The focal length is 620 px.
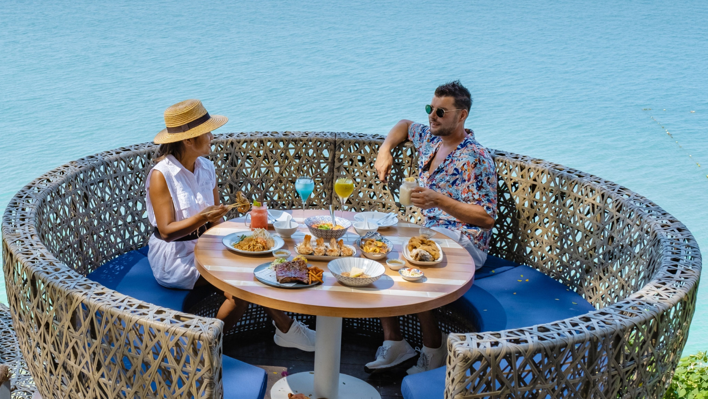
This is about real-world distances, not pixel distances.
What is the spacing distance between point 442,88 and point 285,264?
1505 millimetres

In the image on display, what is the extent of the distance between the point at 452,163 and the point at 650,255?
1.09m

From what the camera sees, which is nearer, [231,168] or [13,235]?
[13,235]

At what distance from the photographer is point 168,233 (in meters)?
2.77

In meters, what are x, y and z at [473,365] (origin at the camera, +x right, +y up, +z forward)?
(0.35, -0.48, 1.80)

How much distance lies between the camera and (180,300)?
2.88 m

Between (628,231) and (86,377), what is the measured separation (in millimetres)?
2385

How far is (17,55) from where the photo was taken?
13.6 metres

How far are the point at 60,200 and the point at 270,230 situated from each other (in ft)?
3.38

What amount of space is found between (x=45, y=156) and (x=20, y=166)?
1.51 ft

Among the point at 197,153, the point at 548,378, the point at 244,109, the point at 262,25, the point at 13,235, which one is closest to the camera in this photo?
the point at 548,378

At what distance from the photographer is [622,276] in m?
2.92

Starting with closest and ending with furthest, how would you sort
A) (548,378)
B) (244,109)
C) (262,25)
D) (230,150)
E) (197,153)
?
1. (548,378)
2. (197,153)
3. (230,150)
4. (244,109)
5. (262,25)

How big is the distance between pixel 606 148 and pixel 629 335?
9.27m

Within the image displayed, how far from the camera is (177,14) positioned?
55.2 feet

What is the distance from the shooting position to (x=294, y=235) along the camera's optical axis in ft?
9.40

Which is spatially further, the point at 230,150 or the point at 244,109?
the point at 244,109

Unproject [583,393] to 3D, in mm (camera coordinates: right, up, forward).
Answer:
(733, -619, 1982)

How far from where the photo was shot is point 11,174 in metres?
8.62

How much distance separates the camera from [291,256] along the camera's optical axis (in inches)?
102

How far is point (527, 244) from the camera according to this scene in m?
3.51

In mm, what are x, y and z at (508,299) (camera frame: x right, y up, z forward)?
(759, -487, 3043)

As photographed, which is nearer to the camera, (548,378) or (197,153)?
(548,378)
